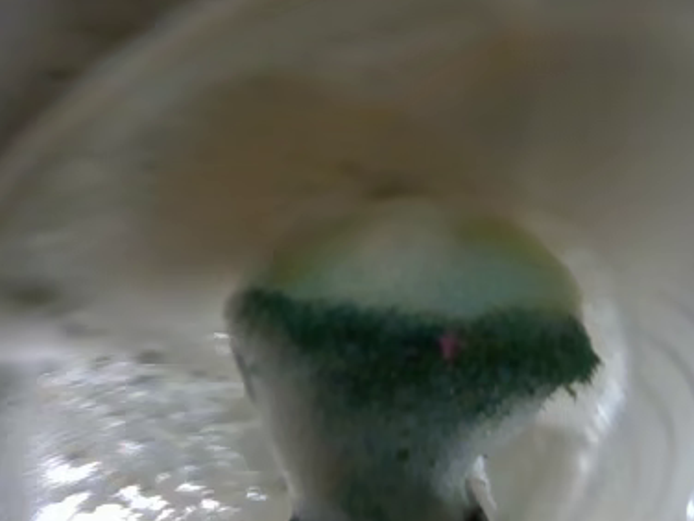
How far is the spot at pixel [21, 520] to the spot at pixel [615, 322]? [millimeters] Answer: 94 mm
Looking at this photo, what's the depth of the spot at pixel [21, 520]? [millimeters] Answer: 91 mm
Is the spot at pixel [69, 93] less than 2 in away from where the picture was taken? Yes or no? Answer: no
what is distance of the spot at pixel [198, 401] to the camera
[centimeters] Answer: 8.8 cm
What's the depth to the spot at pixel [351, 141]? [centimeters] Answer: 7.7 cm
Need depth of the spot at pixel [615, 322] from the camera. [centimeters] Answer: 9.1 cm
